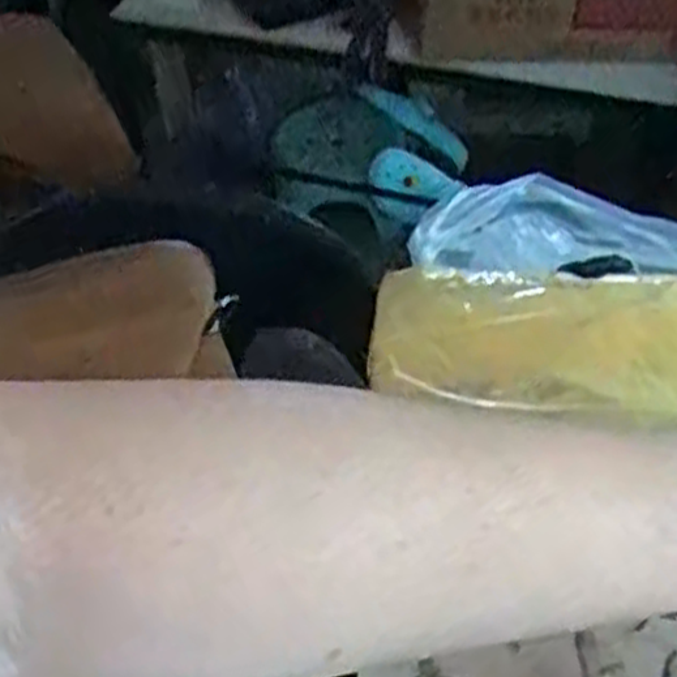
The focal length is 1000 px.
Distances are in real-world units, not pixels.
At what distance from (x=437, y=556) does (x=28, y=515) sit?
0.295 feet

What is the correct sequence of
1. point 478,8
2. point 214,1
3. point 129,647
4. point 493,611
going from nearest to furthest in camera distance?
point 129,647, point 493,611, point 478,8, point 214,1

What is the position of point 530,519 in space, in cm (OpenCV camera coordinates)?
(4.4, 4.2, 23.6)

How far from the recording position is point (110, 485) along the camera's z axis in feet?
0.68

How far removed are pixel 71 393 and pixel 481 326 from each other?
34.4cm

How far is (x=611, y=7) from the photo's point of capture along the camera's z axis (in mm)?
1210

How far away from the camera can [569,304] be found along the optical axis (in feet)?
1.79

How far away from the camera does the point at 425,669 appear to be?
1.350 feet

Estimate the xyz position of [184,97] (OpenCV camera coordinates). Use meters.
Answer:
(-0.264, -0.413, 1.689)

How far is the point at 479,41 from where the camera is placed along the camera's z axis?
1.24 meters

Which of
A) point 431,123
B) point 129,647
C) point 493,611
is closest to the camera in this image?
point 129,647

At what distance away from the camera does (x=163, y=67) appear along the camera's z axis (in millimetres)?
1578

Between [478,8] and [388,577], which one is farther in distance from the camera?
[478,8]

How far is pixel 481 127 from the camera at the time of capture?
2083 mm

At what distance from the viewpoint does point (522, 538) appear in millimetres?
235

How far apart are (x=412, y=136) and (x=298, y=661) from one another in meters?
1.88

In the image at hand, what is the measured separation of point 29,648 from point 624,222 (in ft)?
1.59

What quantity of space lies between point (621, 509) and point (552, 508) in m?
0.02

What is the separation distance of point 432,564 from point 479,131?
1.95 meters

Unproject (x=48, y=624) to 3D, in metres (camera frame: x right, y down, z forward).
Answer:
(-0.060, 0.059, 0.210)

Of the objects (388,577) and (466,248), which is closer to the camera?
(388,577)

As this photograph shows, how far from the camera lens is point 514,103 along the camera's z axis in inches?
79.58

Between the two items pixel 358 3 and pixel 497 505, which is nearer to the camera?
pixel 497 505
